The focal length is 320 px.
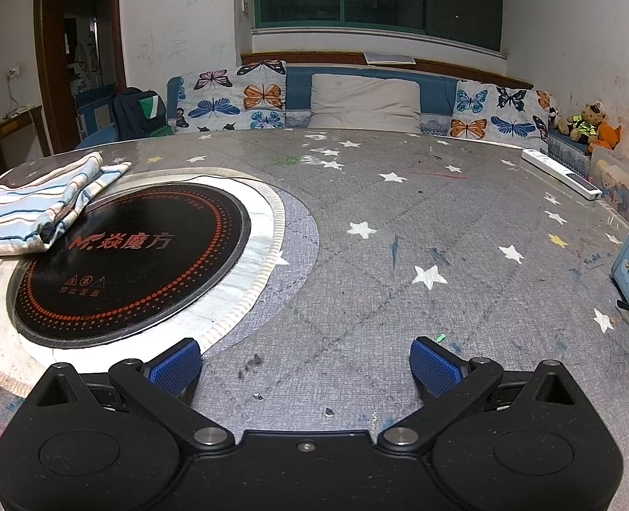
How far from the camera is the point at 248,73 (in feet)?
5.033

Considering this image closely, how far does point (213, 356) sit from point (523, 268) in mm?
216

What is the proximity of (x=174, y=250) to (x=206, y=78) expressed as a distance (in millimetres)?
1720

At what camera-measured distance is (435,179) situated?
1.080 ft

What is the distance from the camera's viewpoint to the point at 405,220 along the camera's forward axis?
254mm

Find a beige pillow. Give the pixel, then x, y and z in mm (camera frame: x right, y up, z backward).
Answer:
(365,100), at (271, 821, -1566)

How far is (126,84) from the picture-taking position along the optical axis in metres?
1.729

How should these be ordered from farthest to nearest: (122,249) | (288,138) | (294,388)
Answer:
(288,138) > (122,249) > (294,388)

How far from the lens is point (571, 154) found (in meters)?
1.293

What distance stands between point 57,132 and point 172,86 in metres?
1.316

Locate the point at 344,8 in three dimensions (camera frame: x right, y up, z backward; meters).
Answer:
(0.251, 1.988, -2.034)

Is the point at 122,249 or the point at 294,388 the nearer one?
the point at 294,388

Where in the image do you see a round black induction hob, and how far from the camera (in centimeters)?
(133, 265), 21.2 centimeters

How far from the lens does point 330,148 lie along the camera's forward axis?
40.0 cm

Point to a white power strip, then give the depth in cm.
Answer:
(562, 174), 36.4 cm

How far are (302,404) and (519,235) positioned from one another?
228 millimetres

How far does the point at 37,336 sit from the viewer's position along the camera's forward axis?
0.148 metres

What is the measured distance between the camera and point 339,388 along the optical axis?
5.26 inches

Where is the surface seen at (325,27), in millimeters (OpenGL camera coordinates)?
(95, 1736, -2014)

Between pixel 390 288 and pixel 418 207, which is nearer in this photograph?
pixel 390 288
